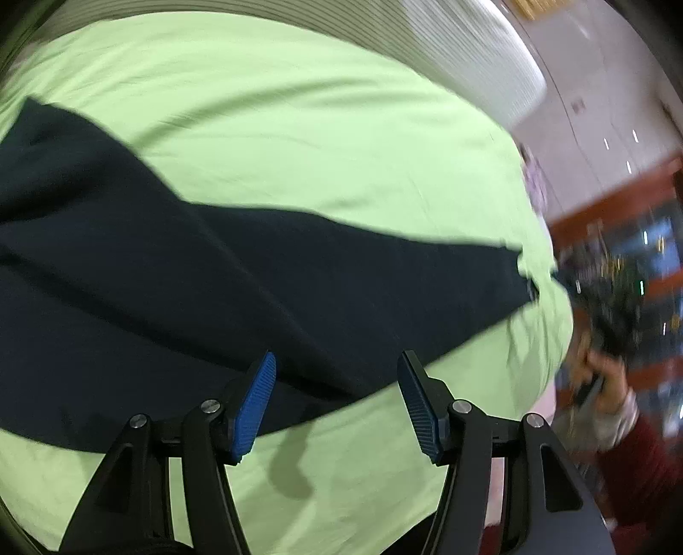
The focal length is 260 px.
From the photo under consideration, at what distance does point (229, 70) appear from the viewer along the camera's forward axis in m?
0.22

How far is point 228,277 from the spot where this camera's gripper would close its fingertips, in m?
0.09

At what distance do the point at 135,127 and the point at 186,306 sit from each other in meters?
0.20

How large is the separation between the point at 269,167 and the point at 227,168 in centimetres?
4.1

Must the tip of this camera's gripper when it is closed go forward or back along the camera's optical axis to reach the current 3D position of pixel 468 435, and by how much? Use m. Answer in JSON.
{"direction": "back", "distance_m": 0.070}

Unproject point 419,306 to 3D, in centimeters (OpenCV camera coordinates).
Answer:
(8.3, 2.2, 25.5)

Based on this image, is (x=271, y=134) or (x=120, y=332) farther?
(x=271, y=134)

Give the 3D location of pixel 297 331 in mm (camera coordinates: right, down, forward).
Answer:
(-28, 33, 183)

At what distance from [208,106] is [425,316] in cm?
31.9

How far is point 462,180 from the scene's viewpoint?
0.36 m

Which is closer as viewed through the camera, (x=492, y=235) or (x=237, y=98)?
(x=237, y=98)

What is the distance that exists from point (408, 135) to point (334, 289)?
0.26 meters

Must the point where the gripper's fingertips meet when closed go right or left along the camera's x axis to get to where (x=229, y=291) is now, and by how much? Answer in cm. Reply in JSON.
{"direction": "left", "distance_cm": 7.2}

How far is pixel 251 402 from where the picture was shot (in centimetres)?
8.4

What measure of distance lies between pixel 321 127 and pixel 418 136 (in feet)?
0.51

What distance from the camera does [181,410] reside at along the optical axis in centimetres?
14.2

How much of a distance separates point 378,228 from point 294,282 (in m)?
0.12

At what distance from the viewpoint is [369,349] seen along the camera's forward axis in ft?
0.71

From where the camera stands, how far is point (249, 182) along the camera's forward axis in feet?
0.74

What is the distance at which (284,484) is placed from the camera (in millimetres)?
162

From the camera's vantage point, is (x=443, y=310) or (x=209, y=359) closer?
(x=209, y=359)

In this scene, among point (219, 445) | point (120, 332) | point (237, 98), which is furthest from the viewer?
point (237, 98)

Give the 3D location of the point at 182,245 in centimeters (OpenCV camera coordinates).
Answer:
(-10.7, -2.7, 15.9)

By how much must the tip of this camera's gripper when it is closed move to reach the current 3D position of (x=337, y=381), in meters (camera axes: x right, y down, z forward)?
(0.000, 0.041, 0.064)

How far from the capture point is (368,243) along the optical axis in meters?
0.24

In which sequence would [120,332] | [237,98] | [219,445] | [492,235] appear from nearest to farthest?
[219,445]
[120,332]
[237,98]
[492,235]

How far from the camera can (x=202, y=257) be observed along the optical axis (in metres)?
0.16
